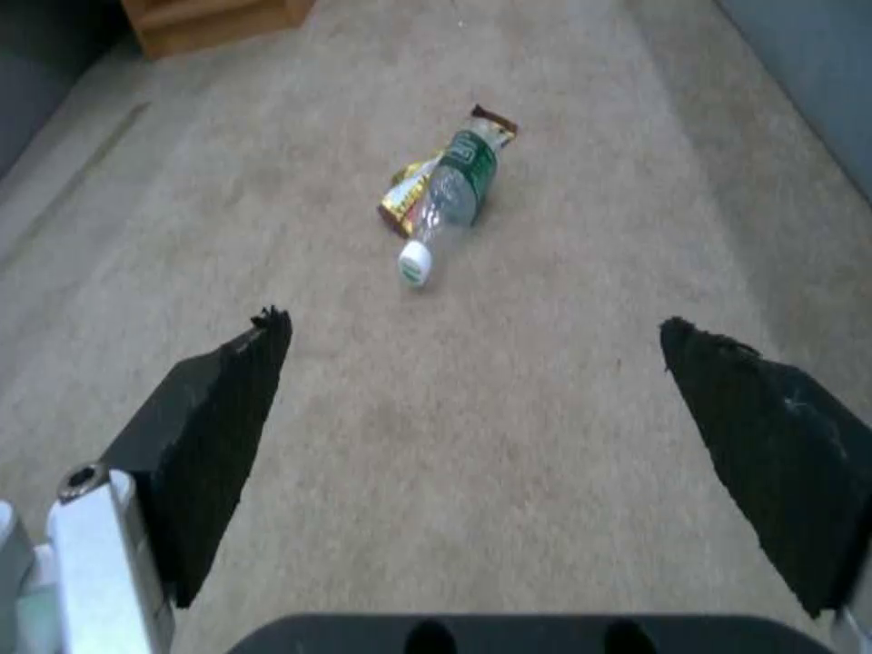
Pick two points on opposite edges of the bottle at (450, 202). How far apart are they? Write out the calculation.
True size ~ 5.9 cm
Opposite edges: (426, 191), (477, 215)
Size in pixels = sqrt((477 - 426)**2 + (215 - 191)**2) = 56 px
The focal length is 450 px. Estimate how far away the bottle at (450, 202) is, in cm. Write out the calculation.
Distance from the camera = focal length * true size / size in pixels = 450 * 5.9 / 56 = 47.4 cm
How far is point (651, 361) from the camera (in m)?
0.37
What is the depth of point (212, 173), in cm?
70.7
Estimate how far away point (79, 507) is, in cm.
6.0
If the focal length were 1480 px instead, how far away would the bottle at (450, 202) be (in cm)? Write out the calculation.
Distance from the camera = focal length * true size / size in pixels = 1480 * 5.9 / 56 = 155.9 cm
